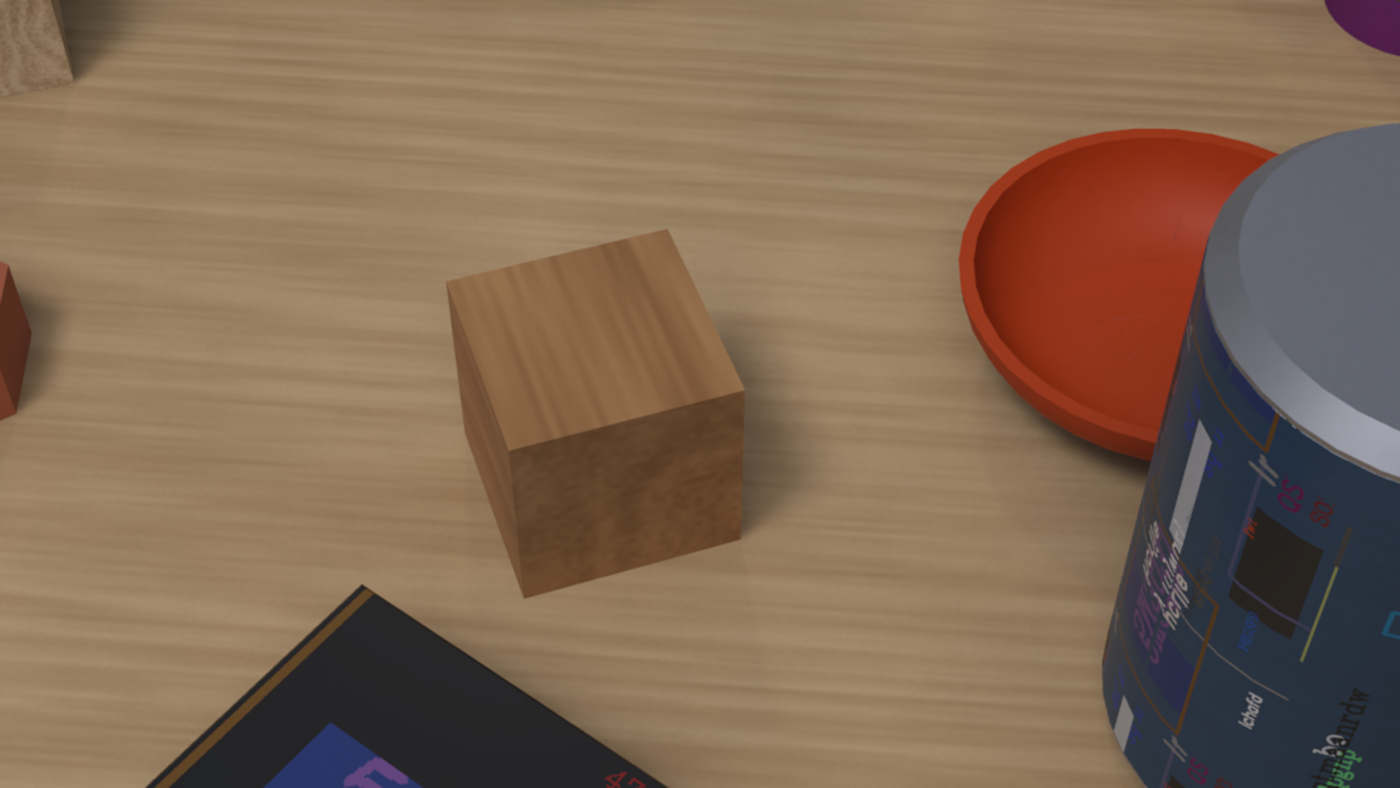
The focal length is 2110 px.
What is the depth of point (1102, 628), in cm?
39.0
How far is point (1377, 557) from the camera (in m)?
0.29
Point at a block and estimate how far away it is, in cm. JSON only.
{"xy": [599, 410], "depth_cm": 36.8}
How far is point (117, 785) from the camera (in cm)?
36.8
